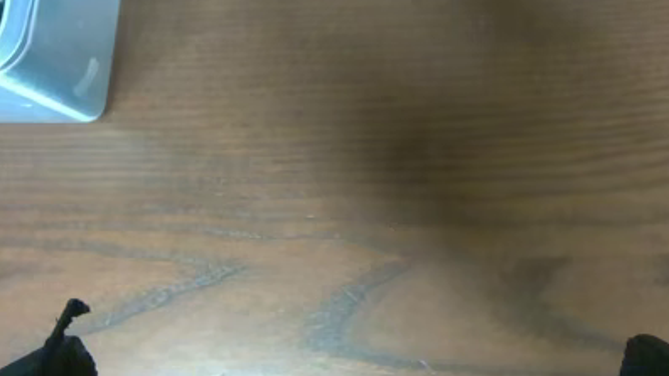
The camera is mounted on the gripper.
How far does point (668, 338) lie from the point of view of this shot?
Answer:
Approx. 25.8 cm.
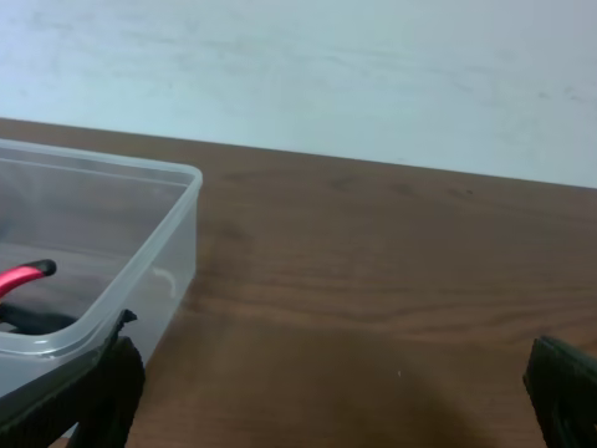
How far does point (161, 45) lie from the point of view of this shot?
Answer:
Approx. 53.8 cm.
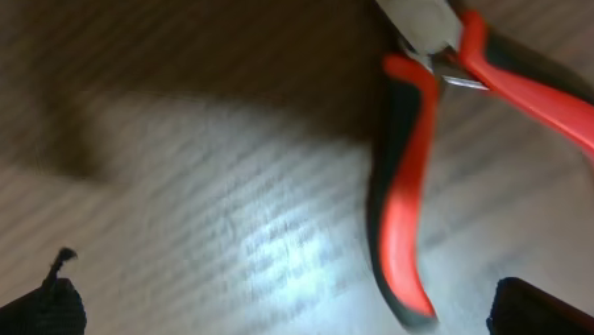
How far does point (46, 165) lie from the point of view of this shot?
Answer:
Approx. 11.8 cm.
